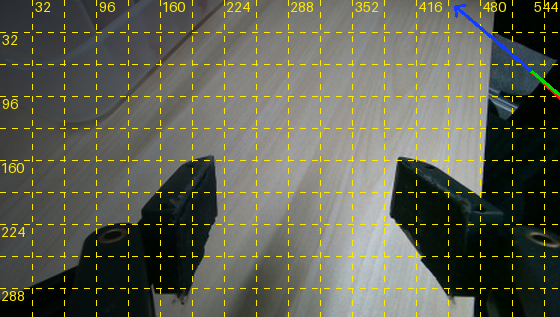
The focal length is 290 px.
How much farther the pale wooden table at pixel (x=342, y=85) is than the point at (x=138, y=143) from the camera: 4.9 centimetres.
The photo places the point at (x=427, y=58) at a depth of 23.8 centimetres.
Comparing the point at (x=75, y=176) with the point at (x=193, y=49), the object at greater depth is the point at (x=193, y=49).
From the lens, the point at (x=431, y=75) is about 22.7 centimetres away.
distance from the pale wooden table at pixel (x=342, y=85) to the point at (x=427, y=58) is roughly 9.0 centimetres
